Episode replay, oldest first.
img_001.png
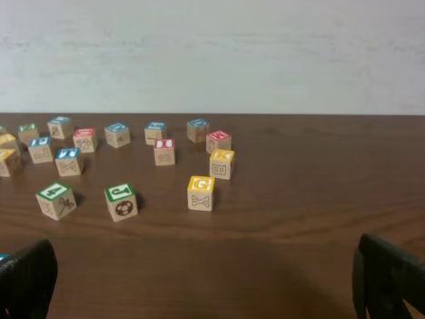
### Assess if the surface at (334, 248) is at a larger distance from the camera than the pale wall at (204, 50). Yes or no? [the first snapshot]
No

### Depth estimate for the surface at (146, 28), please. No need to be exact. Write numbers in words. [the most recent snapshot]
Fifty-four centimetres

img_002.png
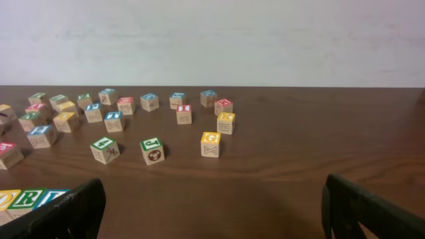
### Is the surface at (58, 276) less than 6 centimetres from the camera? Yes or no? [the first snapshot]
No

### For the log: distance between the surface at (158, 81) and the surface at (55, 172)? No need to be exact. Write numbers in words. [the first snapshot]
Twenty-seven centimetres

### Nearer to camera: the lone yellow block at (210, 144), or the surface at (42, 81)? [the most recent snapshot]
The lone yellow block at (210, 144)

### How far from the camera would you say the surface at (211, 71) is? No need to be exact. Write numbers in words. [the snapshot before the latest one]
Fifty-eight centimetres

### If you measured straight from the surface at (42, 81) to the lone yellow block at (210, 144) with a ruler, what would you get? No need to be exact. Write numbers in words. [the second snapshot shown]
Sixty centimetres

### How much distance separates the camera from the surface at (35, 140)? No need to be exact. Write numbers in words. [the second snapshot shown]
Thirty-eight centimetres

